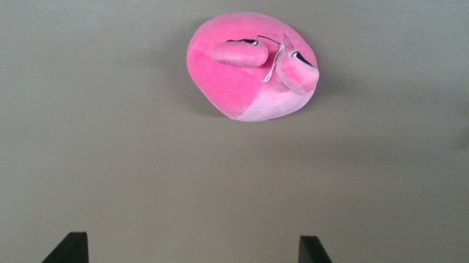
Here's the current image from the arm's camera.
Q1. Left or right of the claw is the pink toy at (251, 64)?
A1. right

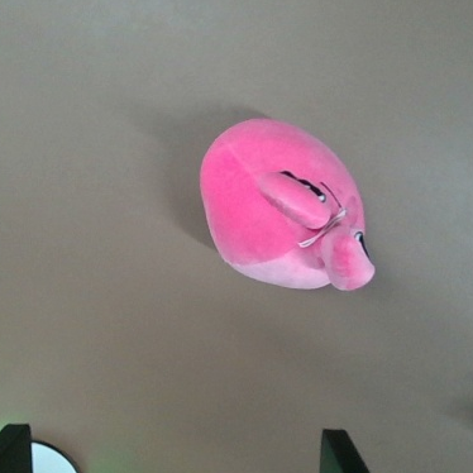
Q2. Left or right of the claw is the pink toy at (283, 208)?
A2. right

